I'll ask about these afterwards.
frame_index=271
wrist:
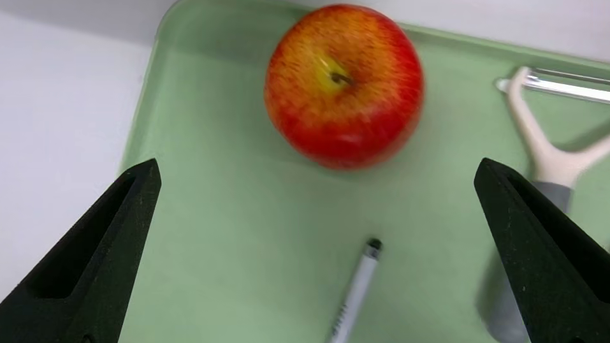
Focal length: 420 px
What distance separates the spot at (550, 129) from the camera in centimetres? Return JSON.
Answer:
{"answer_cm": 23.7}
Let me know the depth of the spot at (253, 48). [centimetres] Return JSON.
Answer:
{"answer_cm": 28.2}
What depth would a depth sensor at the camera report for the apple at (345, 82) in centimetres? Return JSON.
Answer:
{"answer_cm": 19.4}
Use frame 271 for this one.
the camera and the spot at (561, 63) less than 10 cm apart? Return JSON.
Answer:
{"answer": false}
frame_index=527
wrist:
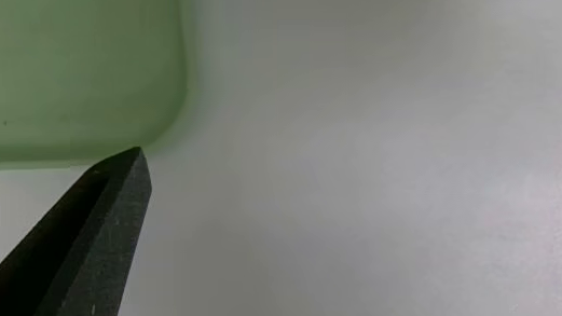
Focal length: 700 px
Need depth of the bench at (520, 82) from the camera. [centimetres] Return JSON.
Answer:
{"answer_cm": 24.7}
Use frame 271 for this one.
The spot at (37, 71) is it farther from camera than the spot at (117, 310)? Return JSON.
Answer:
{"answer": true}
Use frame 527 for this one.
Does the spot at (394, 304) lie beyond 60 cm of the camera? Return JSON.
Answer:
{"answer": false}
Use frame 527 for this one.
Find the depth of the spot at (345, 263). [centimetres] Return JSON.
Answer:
{"answer_cm": 26.7}
